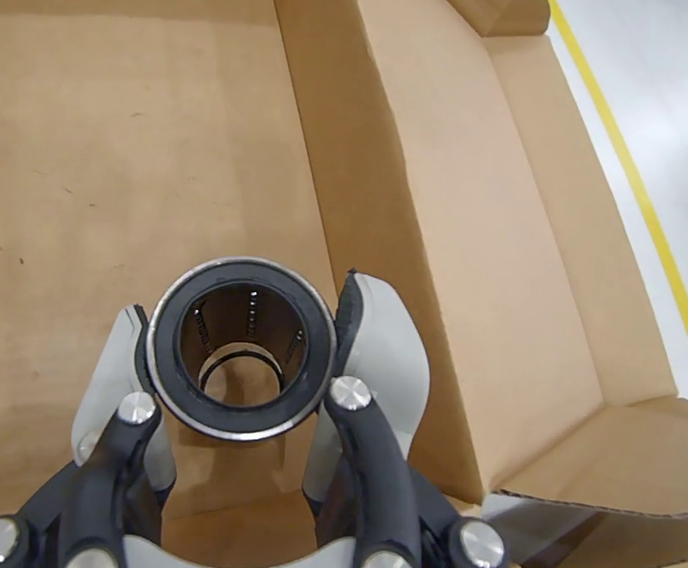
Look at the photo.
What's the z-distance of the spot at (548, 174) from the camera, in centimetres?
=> 33.8 cm
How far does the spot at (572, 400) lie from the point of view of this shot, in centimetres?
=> 25.6 cm
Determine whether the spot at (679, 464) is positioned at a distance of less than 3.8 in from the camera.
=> No
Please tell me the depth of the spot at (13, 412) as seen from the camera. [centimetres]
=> 13.7 cm
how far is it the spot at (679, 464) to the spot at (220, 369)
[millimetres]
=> 203 mm
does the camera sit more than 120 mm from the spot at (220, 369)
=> Yes
